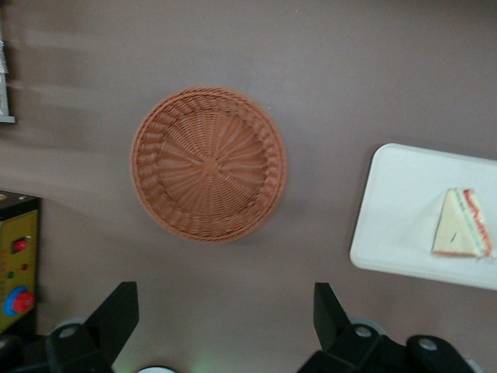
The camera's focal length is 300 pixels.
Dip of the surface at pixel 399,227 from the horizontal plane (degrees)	1°
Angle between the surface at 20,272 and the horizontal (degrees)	88°
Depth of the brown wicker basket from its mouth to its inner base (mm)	48 mm
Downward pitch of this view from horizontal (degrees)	80°
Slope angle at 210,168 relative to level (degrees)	1°
